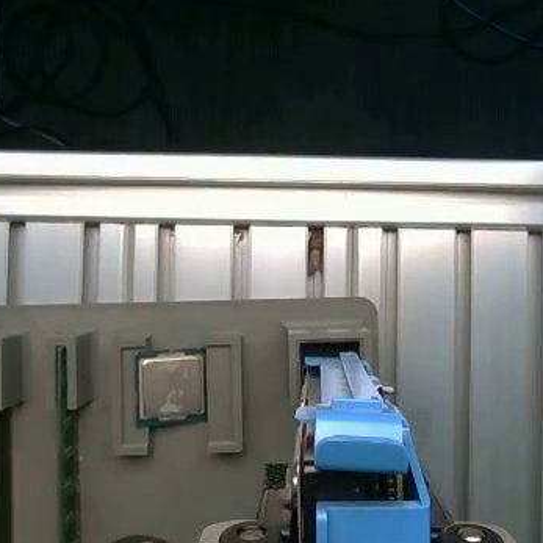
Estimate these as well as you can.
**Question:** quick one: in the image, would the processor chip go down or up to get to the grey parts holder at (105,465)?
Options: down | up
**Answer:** down

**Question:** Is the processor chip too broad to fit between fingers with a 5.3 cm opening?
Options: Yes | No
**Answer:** No

